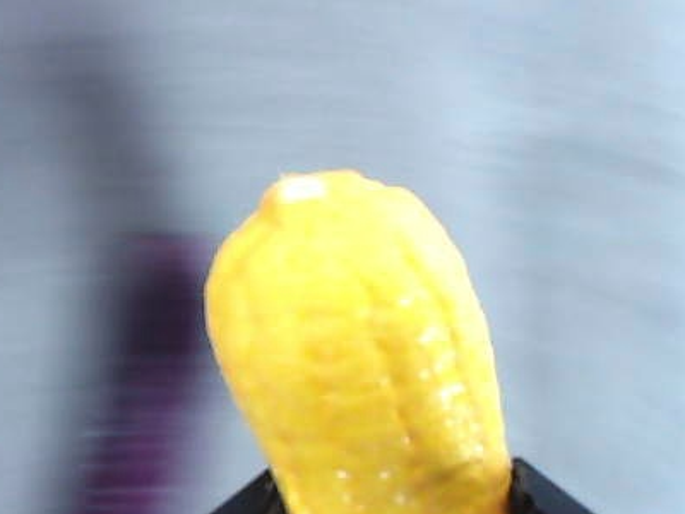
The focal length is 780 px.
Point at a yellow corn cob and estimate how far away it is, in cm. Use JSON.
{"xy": [346, 322], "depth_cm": 10.5}
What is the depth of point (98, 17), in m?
0.28
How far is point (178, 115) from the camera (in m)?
0.30
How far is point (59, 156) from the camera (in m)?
0.27
